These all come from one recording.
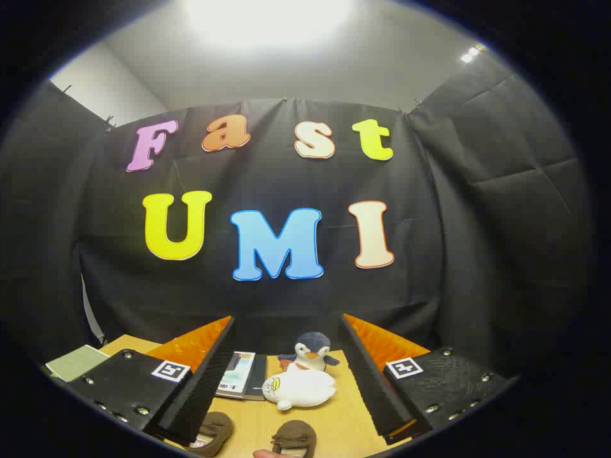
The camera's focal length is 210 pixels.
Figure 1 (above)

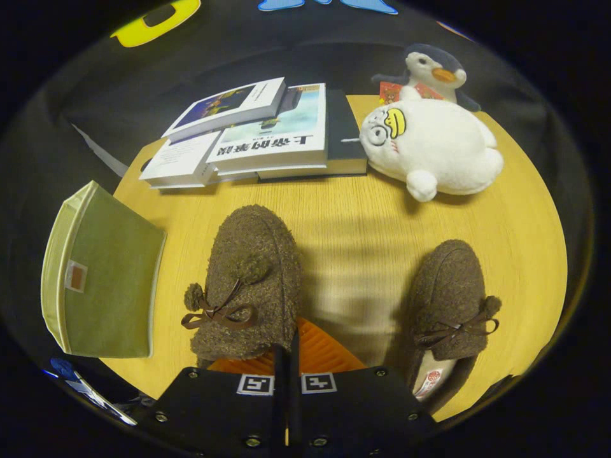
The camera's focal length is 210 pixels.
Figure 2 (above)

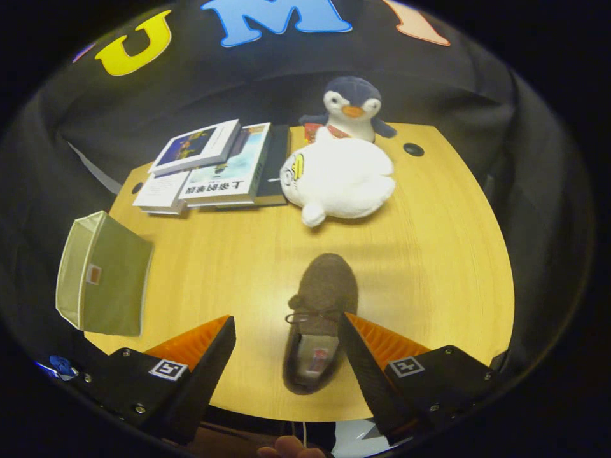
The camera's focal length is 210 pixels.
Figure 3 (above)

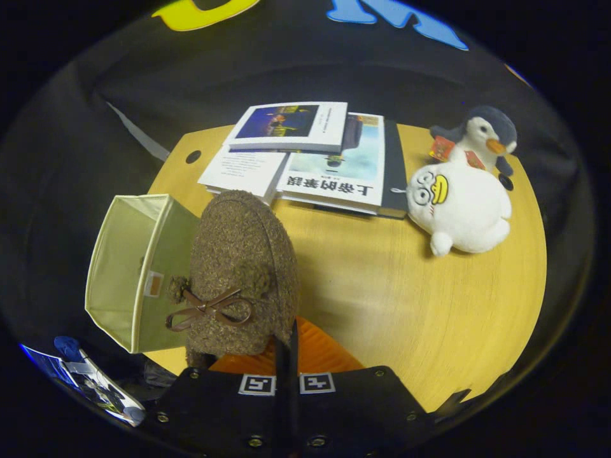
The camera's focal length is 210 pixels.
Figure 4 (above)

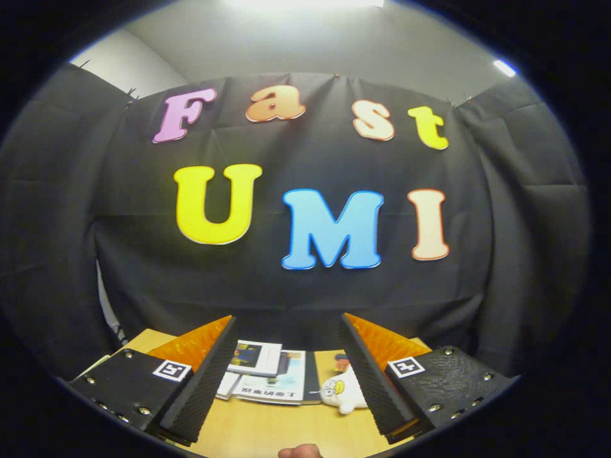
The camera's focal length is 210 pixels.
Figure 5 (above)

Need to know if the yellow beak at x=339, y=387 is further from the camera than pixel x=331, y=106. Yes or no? no
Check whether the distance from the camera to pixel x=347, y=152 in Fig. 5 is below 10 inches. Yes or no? no
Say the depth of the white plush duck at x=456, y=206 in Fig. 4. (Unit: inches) 9.6 inches
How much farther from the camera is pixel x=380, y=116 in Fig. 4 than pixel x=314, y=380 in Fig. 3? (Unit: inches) 6.5 inches
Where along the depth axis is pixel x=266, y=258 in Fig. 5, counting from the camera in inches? 27.4 inches
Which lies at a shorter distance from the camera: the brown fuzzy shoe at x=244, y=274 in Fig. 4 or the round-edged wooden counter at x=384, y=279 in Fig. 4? the brown fuzzy shoe
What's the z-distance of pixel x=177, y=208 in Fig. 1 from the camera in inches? 30.3 inches
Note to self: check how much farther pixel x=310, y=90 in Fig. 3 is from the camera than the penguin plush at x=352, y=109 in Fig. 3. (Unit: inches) 7.3 inches
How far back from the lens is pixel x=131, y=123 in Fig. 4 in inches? 23.4 inches
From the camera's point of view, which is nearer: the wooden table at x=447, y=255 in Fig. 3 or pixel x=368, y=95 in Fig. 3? pixel x=368, y=95 in Fig. 3
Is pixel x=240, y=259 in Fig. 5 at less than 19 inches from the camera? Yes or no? no
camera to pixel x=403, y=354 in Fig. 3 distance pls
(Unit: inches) 3.2 inches
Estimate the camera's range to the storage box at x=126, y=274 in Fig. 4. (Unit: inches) 12.4 inches
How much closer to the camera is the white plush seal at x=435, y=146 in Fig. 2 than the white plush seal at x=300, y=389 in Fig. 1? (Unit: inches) 6.9 inches
